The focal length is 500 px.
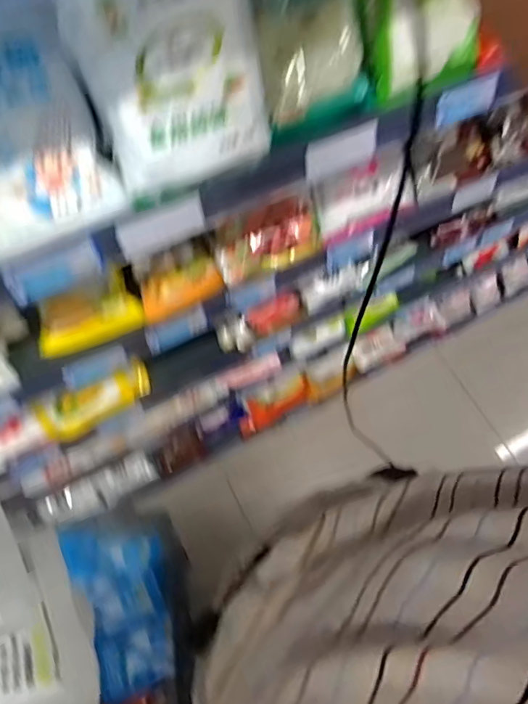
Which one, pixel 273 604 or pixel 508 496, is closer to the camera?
pixel 508 496

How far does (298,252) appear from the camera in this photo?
0.71 metres

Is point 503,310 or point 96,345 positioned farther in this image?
point 503,310

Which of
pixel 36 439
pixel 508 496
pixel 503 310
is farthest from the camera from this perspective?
pixel 503 310

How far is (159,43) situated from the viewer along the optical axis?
38.2 centimetres

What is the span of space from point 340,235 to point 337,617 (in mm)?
540

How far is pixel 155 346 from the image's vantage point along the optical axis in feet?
2.24

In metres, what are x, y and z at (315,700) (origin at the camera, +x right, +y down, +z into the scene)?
(0.026, 0.172, 0.246)

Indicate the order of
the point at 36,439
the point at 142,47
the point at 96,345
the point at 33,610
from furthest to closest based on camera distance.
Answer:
the point at 36,439 > the point at 96,345 > the point at 142,47 > the point at 33,610

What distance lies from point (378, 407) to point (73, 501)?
2.738 feet

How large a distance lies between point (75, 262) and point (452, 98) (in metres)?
0.44

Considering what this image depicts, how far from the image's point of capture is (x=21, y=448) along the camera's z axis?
31.68 inches

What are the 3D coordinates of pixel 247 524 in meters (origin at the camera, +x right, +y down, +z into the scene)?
(-0.046, 0.486, 1.405)

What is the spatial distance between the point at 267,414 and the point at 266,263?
694mm

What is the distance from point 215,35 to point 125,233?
184 mm

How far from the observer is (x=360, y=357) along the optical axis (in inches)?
54.32

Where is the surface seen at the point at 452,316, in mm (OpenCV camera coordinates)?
(554, -103, 1459)

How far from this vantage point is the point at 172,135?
1.397 feet

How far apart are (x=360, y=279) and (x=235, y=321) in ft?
0.86

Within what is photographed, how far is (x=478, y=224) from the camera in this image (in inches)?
39.64

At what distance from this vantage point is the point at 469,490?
30.4cm

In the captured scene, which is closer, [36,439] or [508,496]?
[508,496]

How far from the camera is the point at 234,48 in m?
0.41
